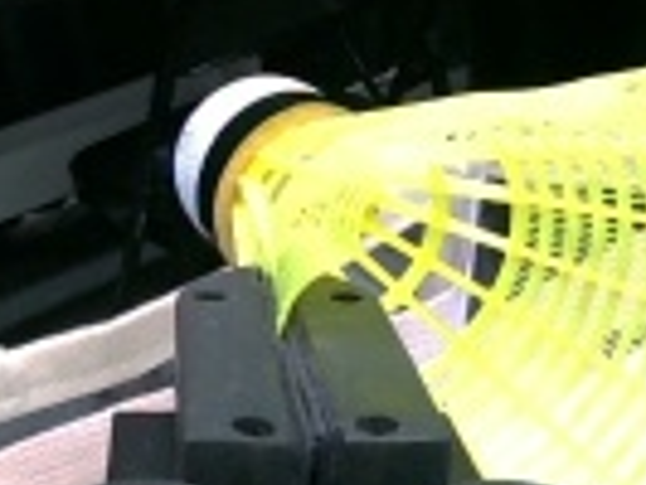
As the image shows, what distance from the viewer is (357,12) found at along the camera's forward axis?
136.6 centimetres

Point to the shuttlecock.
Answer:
(551, 288)

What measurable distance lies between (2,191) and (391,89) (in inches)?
25.07

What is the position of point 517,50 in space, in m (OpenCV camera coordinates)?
(0.250, -0.248, 1.458)

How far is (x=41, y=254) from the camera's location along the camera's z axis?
1.971 meters

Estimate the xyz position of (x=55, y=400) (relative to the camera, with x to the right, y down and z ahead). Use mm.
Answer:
(-46, 27, 176)

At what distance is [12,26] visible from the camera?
181.0 cm

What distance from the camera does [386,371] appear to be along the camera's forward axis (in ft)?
0.316

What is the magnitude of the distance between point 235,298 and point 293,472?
0.035m

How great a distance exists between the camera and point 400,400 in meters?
0.090

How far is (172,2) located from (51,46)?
92.2 centimetres

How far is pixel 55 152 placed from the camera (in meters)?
1.686

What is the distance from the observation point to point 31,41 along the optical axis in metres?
1.822

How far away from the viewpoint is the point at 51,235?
6.679 feet
